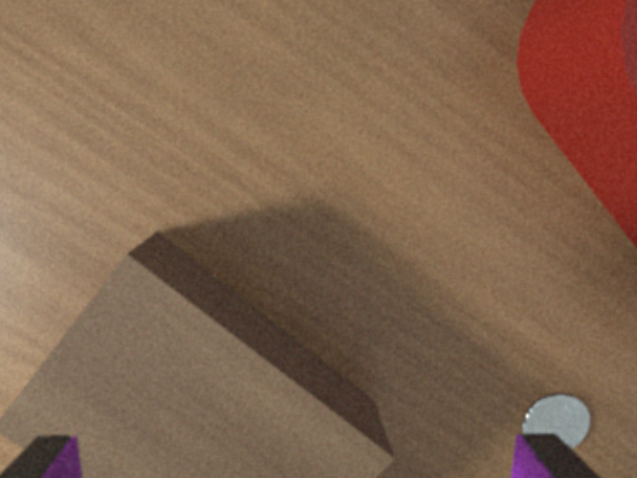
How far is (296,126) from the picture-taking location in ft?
0.573

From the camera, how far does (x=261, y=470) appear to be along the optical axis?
153mm

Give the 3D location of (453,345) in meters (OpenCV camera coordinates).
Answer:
(0.044, 0.036, 0.190)

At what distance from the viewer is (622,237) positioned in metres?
0.187

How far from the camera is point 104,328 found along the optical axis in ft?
0.471

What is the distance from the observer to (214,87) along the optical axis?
171 millimetres

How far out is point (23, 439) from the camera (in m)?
0.147

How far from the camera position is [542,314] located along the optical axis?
190 mm

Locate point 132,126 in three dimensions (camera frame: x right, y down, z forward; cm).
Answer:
(-5.5, -3.3, 17.2)

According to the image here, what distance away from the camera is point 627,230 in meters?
0.183
